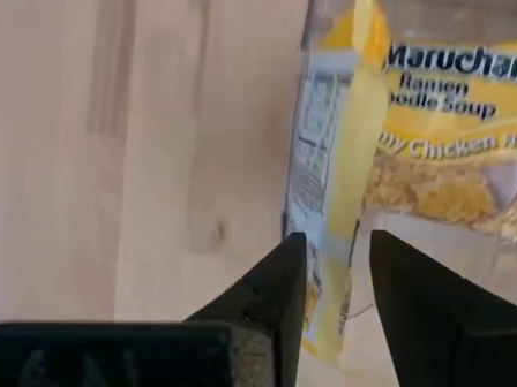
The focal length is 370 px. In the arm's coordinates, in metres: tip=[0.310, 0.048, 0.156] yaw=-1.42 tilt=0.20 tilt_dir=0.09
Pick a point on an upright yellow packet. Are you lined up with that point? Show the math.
Upright yellow packet: pixel (327, 203)
Spot straight below the gripper: (334, 237)
Gap right in the picture ≈ -0.002 m
Gap up in the picture ≈ 0.010 m
Picture right, in the arm's axes = (cos(yaw), sin(yaw)) = (cos(-1.42), sin(-1.42)) = (0.150, -0.989)
Picture up, in the arm's axes = (-sin(yaw), cos(yaw)) = (0.989, 0.150)
Move = gap right * picture right + gap up * picture up = -0.002 * (0.150, -0.989) + 0.010 * (0.989, 0.150) = (0.010, 0.003) m
New position = tip + move = (0.310, 0.048) + (0.010, 0.003) = (0.320, 0.051) m
Length of the move = sqrt(0.010^2 + 0.003^2) = 0.010 m
Lined up (within 0.02 m)? 0.010 < 0.02, so yes
